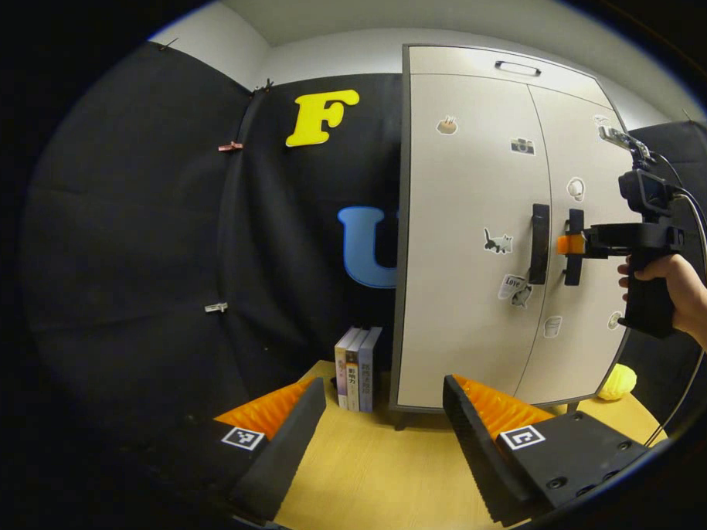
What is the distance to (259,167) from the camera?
0.85 m

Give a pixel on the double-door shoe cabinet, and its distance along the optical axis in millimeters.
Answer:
(493, 215), 352 millimeters

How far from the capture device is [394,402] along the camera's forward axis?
460 millimetres

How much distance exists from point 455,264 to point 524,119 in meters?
0.35

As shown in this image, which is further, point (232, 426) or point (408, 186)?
point (408, 186)

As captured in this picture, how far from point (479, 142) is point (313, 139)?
0.68 metres

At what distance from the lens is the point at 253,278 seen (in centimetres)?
92.8

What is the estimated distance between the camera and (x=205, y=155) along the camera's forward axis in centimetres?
72.4

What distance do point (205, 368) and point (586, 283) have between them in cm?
118.7

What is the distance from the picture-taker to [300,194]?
2.854 ft

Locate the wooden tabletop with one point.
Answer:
[385, 477]

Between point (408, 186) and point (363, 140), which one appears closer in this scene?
point (408, 186)

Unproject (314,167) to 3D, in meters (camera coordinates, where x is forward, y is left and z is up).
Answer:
(0.847, 0.152, 0.409)

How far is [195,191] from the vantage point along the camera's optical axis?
0.73m

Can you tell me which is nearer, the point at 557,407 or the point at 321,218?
the point at 557,407

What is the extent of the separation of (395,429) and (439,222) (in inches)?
22.57

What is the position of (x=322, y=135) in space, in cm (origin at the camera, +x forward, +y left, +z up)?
(81.7, 13.2, 55.4)

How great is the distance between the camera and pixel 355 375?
1.876 feet

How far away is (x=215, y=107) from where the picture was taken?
0.68 meters
